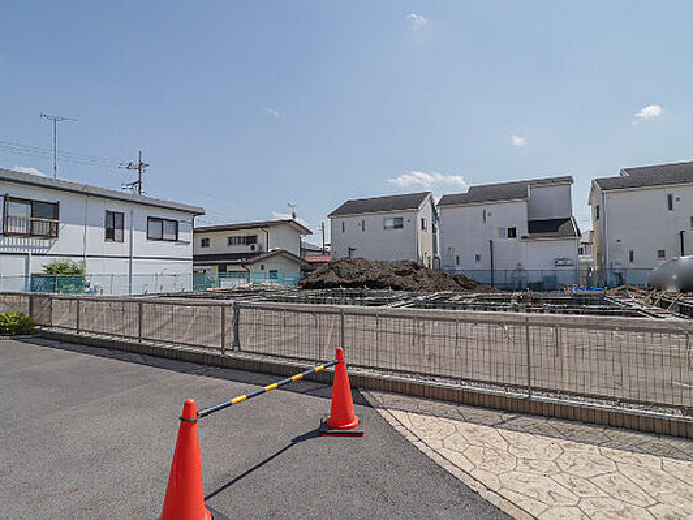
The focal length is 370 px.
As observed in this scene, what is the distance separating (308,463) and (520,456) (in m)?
1.84

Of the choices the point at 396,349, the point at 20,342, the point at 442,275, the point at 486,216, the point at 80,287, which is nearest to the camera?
the point at 396,349

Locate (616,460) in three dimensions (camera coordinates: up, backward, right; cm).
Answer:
(-169, -313, 228)

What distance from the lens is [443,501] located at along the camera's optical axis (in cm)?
264

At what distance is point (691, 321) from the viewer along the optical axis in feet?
11.8

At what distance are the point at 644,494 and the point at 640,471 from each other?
0.37 m

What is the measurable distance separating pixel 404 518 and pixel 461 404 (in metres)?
2.25

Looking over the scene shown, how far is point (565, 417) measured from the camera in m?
3.99

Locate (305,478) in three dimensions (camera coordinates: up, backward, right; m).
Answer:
(-1.74, -2.93, -0.33)

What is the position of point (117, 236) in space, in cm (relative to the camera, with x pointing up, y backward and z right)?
(129, -2045, -1274)

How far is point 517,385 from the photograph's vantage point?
4.30 meters

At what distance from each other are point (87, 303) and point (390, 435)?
815 centimetres

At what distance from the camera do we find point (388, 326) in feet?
16.7

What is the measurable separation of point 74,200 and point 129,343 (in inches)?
599

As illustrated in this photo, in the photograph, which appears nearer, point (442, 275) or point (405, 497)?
point (405, 497)

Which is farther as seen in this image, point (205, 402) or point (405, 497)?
point (205, 402)

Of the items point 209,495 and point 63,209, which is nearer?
point 209,495

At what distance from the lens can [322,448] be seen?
343 cm

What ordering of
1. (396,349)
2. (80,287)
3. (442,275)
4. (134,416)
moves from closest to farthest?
(134,416), (396,349), (80,287), (442,275)

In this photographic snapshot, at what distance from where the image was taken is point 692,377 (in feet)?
11.7

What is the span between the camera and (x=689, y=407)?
3566 mm

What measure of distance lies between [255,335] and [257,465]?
320 centimetres

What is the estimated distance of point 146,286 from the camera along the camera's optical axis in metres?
19.9
